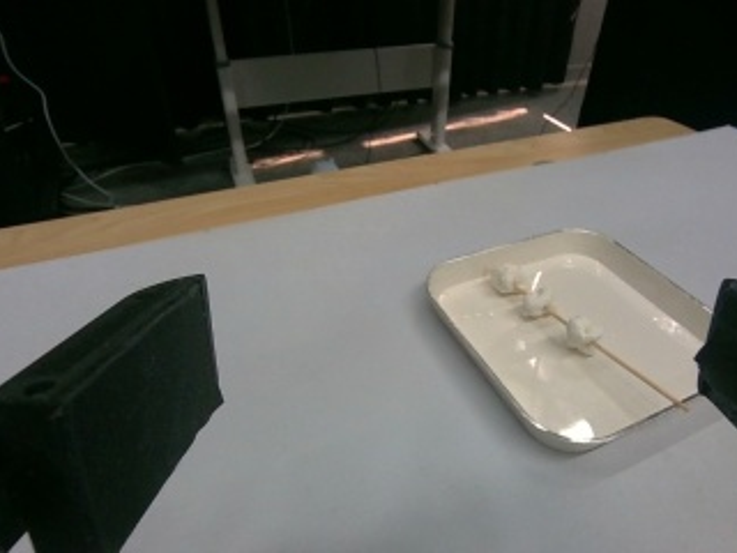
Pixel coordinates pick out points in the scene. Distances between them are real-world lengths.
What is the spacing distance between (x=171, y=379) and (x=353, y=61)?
5.760ft

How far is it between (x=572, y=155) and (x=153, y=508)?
1.666 ft

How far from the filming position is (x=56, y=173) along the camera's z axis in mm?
1599

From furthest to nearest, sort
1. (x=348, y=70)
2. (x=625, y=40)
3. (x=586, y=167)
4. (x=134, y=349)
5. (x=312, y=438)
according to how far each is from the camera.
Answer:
(x=348, y=70) → (x=625, y=40) → (x=586, y=167) → (x=312, y=438) → (x=134, y=349)

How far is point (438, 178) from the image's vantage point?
1.647 ft

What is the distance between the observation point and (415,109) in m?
2.242

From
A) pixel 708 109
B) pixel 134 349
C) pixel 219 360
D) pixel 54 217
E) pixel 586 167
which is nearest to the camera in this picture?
pixel 134 349

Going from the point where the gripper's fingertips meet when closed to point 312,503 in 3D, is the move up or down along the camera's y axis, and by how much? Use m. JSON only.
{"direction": "down", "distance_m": 0.092}

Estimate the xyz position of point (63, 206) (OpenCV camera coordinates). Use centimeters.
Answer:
(-92.8, -21.5, 160.4)

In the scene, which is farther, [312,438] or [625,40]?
[625,40]

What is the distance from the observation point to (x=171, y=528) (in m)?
0.216

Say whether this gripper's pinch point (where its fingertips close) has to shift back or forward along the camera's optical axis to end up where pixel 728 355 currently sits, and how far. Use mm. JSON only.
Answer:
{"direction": "back", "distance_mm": 38}

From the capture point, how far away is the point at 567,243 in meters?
0.355

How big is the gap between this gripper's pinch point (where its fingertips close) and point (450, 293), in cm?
21.8

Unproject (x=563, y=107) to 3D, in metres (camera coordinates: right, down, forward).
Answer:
(0.936, -0.813, 2.324)

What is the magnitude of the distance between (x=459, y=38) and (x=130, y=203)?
4.942 ft

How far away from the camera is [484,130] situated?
2.102 m

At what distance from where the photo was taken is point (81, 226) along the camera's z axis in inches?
17.22

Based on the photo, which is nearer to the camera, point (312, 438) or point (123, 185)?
point (312, 438)

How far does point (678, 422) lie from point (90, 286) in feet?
1.191

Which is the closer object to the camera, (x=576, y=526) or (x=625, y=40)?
(x=576, y=526)

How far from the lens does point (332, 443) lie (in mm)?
246

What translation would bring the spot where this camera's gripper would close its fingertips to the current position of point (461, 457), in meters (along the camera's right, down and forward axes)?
(0.026, 0.079, 0.124)

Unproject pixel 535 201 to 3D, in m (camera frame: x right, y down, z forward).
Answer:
(0.146, -0.065, 0.425)

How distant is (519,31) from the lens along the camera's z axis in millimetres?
2249

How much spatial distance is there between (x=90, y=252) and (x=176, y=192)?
4.579ft

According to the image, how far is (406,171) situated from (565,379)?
11.99 inches
